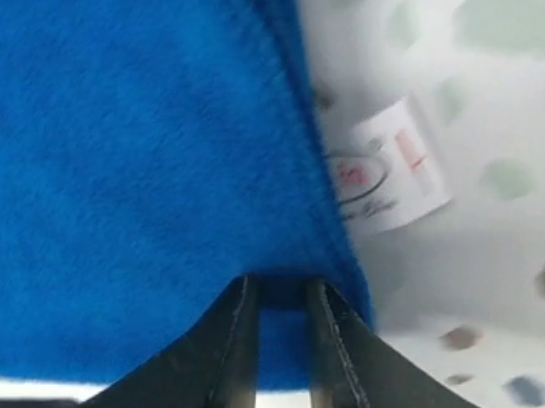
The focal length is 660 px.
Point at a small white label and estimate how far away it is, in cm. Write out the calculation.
Location: (387, 174)
Endpoints: (361, 124), (405, 224)
Size in the image = sqrt((405 - 361)**2 + (224 - 124)**2) = 109 px
Physical size ~ 2.4 cm
Depth = focal length * physical size / size in the image = 660 * 2.4 / 109 = 14.5 cm
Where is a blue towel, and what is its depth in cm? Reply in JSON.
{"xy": [27, 124], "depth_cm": 15.9}
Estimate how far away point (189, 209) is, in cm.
15.5
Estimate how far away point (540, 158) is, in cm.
12.8
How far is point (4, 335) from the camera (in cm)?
20.1
